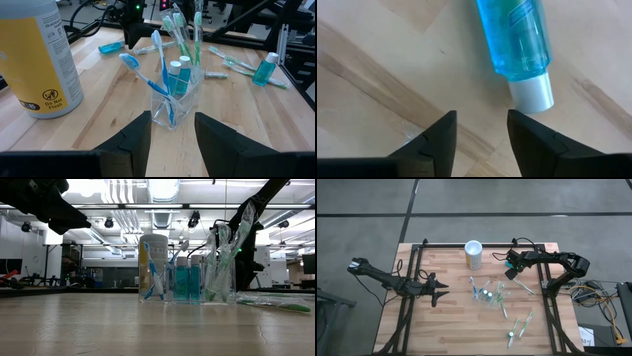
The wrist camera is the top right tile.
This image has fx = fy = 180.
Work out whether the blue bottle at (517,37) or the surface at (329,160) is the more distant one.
The blue bottle at (517,37).
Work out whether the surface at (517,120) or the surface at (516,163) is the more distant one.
The surface at (516,163).
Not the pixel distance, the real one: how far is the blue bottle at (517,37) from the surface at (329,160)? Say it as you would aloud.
Nine centimetres.
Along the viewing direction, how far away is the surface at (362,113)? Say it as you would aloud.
Eleven centimetres.
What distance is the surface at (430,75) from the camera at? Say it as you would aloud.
Eleven centimetres.
